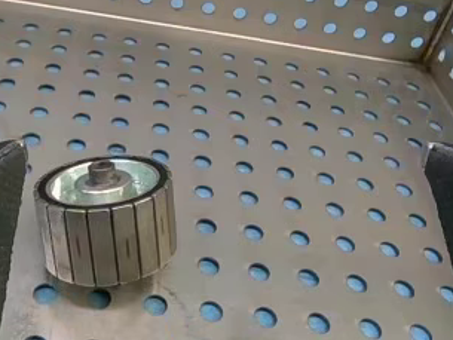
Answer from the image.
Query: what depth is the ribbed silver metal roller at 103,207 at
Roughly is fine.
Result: Roughly 14 cm.
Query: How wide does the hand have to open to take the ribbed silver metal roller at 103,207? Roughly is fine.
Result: roughly 3 cm
